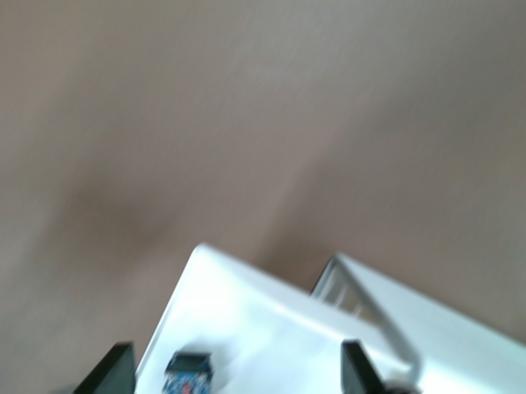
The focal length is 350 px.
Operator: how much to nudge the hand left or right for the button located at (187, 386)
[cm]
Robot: 4.6 cm to the left or so.
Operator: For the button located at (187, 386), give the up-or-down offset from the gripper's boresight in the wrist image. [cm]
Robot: Go 8.3 cm down.
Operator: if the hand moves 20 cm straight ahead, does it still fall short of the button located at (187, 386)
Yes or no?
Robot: No
